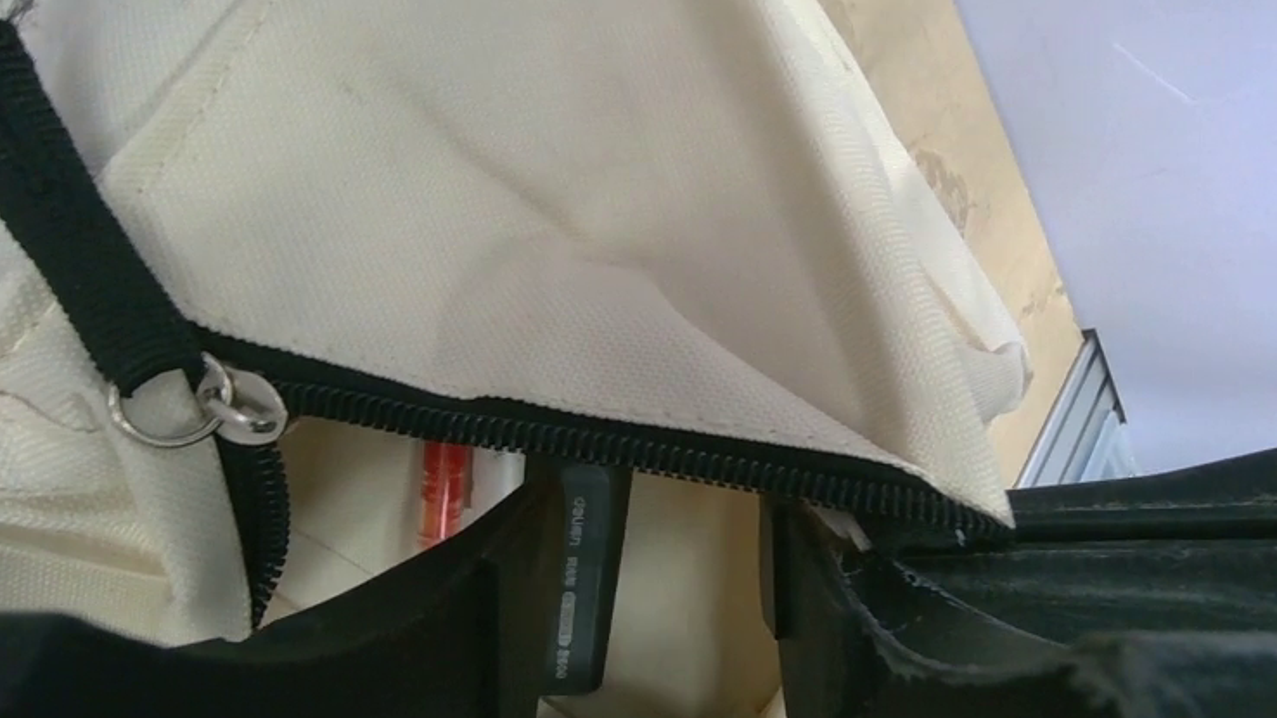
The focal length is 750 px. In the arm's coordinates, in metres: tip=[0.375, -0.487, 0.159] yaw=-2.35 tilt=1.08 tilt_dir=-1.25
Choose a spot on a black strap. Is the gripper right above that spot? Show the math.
Black strap: at (23, 158)
Going straight down, the gripper lands at: (671, 489)
Error right in the image ≈ -0.098 m
Error up in the image ≈ 0.045 m
Image right, in the arm's axes = (cos(yaw), sin(yaw)) = (cos(-2.35), sin(-2.35)) = (-0.703, -0.711)
Image up, in the arm's axes = (-sin(yaw), cos(yaw)) = (0.711, -0.703)
Move = error right * image right + error up * image up = -0.098 * (-0.703, -0.711) + 0.045 * (0.711, -0.703) = (0.101, 0.038) m
New position = tip + move = (0.375, -0.487) + (0.101, 0.038) = (0.476, -0.449) m
Distance to move = sqrt(0.101^2 + 0.038^2) = 0.108 m
Lined up (within 0.02 m)? 0.108 >= 0.02, so no
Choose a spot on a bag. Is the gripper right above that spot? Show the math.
Bag: at (487, 196)
Going straight down, the gripper lands at: (671, 489)
Error right in the image ≈ -0.041 m
Error up in the image ≈ 0.051 m
Image right, in the arm's axes = (cos(yaw), sin(yaw)) = (cos(-2.35), sin(-2.35)) = (-0.703, -0.711)
Image up, in the arm's axes = (-sin(yaw), cos(yaw)) = (0.711, -0.703)
Move = error right * image right + error up * image up = -0.041 * (-0.703, -0.711) + 0.051 * (0.711, -0.703) = (0.065, -0.007) m
New position = tip + move = (0.375, -0.487) + (0.065, -0.007) = (0.440, -0.494) m
Distance to move = sqrt(0.065^2 + (-0.007)^2) = 0.065 m
Lined up (within 0.02 m)? 0.065 >= 0.02, so no
